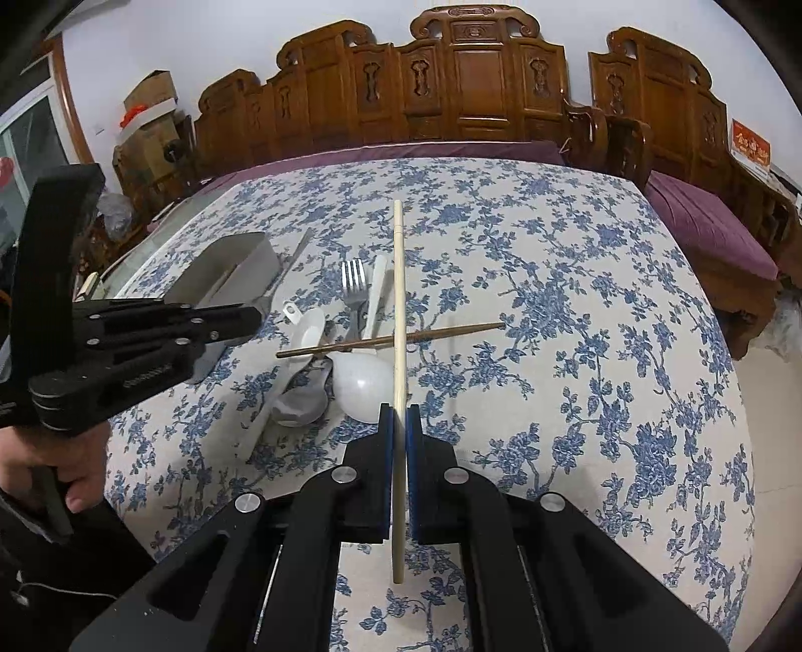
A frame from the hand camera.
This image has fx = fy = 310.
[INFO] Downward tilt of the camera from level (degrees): 47
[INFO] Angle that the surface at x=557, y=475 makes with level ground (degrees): 0
